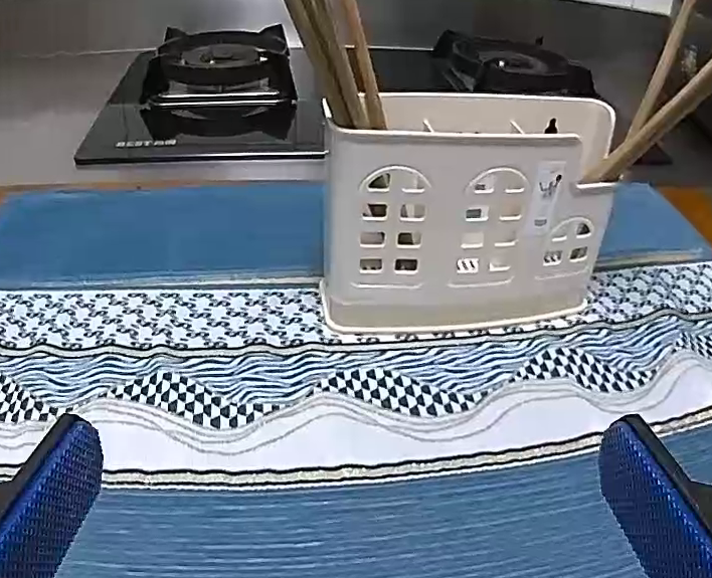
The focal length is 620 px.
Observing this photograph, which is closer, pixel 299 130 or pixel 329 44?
pixel 329 44

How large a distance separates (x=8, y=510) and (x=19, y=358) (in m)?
0.34

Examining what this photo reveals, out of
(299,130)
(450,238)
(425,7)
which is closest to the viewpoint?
(450,238)

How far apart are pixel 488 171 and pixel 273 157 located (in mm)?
364

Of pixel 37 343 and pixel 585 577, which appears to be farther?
pixel 37 343

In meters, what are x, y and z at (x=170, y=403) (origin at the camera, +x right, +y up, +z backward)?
(-0.107, -0.067, -0.344)

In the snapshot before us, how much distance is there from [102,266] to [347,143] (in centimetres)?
23.8

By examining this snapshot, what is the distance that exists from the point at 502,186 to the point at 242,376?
0.627 feet

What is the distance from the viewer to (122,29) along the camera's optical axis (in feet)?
3.13

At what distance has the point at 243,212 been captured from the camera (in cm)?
52.9

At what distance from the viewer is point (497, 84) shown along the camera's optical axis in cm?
82.6

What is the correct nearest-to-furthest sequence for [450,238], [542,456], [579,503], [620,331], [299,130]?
[579,503], [542,456], [450,238], [620,331], [299,130]

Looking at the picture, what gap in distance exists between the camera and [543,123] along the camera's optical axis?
0.40 m

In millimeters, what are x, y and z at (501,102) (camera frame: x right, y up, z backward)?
(96, 122, -388)

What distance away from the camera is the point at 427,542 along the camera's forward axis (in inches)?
11.33

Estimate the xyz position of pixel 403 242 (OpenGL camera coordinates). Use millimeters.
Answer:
(29, 28, -372)

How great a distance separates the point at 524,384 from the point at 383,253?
12.0 cm

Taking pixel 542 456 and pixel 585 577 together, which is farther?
pixel 542 456

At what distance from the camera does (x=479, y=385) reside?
0.37 m

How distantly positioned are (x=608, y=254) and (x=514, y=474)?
261mm

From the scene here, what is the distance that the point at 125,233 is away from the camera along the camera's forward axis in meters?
0.49

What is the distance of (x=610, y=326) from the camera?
0.42 m

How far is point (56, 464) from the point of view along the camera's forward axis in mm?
89
